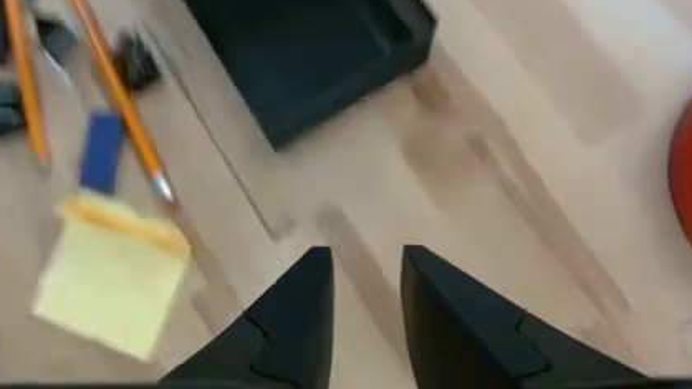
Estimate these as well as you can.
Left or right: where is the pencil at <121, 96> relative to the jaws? Left
